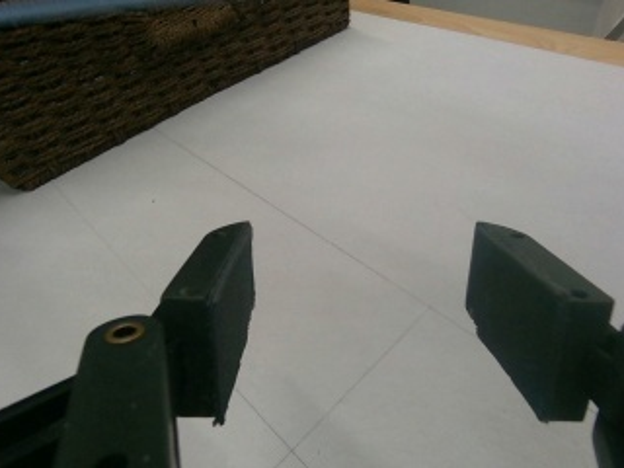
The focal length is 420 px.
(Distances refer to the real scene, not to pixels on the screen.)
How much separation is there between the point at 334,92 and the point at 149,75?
0.156 metres

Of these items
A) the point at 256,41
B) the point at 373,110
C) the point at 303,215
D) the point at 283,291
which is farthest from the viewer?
the point at 256,41

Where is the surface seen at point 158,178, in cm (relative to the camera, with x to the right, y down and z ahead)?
(-11.3, -4.1, 31.6)

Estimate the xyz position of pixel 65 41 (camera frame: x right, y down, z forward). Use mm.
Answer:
(-173, -135, 300)

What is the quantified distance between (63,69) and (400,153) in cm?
24.9

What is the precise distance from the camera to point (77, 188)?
1.057 feet

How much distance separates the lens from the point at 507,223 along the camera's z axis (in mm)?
238

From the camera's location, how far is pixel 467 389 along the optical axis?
17.6 cm

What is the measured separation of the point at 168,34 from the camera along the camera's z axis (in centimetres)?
34.5

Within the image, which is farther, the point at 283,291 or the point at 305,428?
the point at 283,291

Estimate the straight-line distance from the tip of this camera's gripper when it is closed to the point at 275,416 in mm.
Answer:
100

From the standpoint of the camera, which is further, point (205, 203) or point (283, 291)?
point (205, 203)

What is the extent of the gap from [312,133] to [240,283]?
0.839 ft

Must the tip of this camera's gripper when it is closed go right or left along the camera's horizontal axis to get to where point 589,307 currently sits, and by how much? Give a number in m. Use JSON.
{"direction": "right", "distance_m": 0.034}

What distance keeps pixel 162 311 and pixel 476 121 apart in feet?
0.988

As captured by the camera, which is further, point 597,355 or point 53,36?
point 53,36

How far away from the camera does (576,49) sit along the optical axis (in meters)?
0.416

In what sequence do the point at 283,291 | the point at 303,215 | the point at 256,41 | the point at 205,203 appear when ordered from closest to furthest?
1. the point at 283,291
2. the point at 303,215
3. the point at 205,203
4. the point at 256,41

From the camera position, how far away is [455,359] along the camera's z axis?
186 mm

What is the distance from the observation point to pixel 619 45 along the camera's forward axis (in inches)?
16.31

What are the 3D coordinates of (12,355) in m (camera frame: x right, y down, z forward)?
(-0.154, 0.063, 0.220)

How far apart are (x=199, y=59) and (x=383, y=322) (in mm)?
292

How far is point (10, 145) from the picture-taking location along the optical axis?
30.5 cm

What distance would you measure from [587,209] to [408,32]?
293mm

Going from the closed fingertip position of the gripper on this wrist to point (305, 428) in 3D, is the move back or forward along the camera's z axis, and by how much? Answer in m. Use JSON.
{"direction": "forward", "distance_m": 0.062}

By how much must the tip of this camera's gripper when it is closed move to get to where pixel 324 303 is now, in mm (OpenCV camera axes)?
(-5, 27, 105)

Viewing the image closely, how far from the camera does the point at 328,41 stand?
451 millimetres
